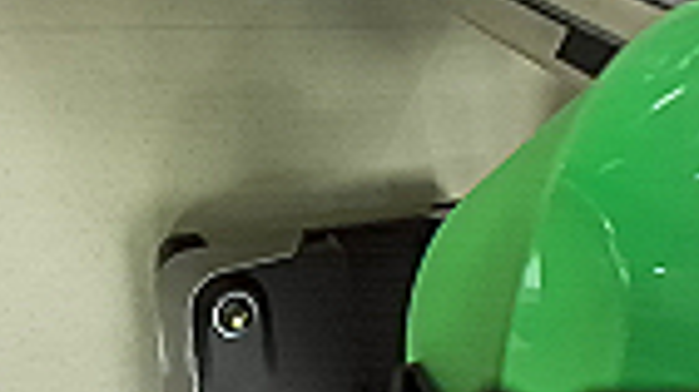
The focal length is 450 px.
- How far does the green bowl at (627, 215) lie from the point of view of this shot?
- 190 mm
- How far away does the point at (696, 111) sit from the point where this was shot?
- 164 mm
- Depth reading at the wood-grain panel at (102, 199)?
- not in frame
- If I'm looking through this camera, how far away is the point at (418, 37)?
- 1082 mm
